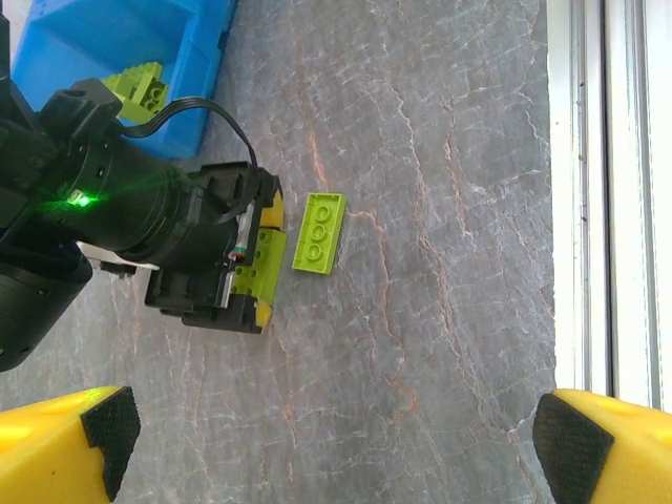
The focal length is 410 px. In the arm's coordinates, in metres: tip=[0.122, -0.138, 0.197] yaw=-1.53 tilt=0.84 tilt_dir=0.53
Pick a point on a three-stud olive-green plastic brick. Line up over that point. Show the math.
Three-stud olive-green plastic brick: pixel (326, 209)
Where the gripper would land: (483, 378)
Offset right in the image ~ -0.108 m
Offset up in the image ~ 0.132 m
Image right, in the arm's axes = (cos(yaw), sin(yaw)) = (cos(-1.53), sin(-1.53)) = (0.041, -0.999)
Image up, in the arm's axes = (-sin(yaw), cos(yaw)) = (0.999, 0.041)
Move = offset right * image right + offset up * image up = -0.108 * (0.041, -0.999) + 0.132 * (0.999, 0.041) = (0.127, 0.113) m
Goal = tip + move = (0.122, -0.138) + (0.127, 0.113) = (0.249, -0.025) m
Length of the move = sqrt(0.127**2 + 0.113**2) = 0.170 m
Already lined up (within 0.02 m)? 0.170 >= 0.02, so no
